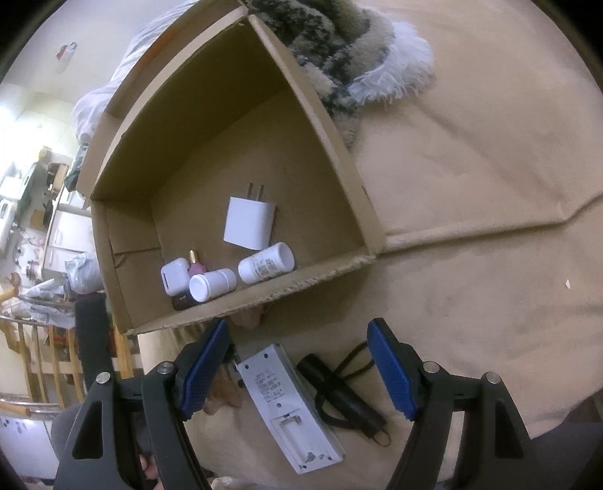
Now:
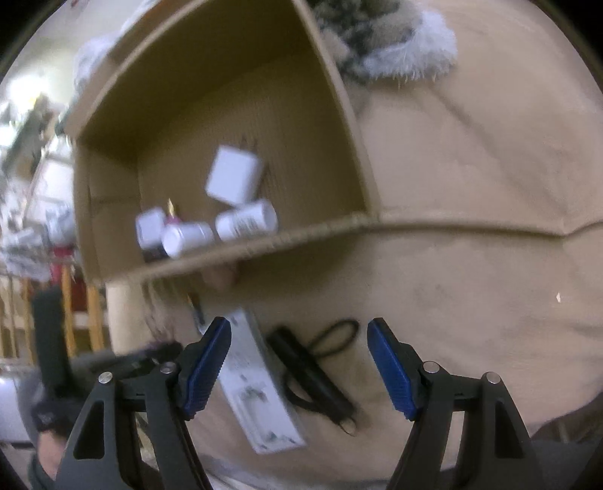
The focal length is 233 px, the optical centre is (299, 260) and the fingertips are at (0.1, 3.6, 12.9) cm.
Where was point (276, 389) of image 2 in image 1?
[310, 413]
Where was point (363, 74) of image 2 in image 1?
[349, 103]
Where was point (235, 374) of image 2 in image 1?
[272, 403]
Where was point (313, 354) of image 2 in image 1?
[342, 376]
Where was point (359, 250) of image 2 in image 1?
[372, 276]
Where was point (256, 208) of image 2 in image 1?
[273, 250]
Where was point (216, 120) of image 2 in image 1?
[222, 167]
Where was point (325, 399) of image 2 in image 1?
[356, 416]
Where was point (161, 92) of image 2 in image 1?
[165, 146]
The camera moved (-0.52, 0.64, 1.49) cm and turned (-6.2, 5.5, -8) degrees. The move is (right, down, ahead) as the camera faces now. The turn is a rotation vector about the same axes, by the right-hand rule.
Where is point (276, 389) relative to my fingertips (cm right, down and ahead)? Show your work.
Same point in image 1: (310, 413)
Lens distortion: too large to triangulate
Depth ≈ 15.4 cm
Right of the camera ≈ -1.8 cm
Down from the camera ≈ 9.6 cm
From the fingertips = (right, down, depth) - fingertips = (-1.8, 9.6, 15.4) - (0.1, 3.6, 12.9) = (-1.9, 6.0, 2.5) cm
If I closed now, would that point be between the fingertips? no
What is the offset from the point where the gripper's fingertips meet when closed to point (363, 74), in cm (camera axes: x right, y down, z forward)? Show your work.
Same point in image 1: (349, 103)
Lens distortion: too large to triangulate
Depth ≈ 15.4 cm
Right of the camera ≈ 5.7 cm
Down from the camera ≈ -16.9 cm
From the fingertips = (right, down, depth) - fingertips = (5.7, -16.9, 15.4) - (0.1, 3.6, 12.9) = (5.6, -20.5, 2.5) cm
If I closed now, would that point be between the fingertips? no
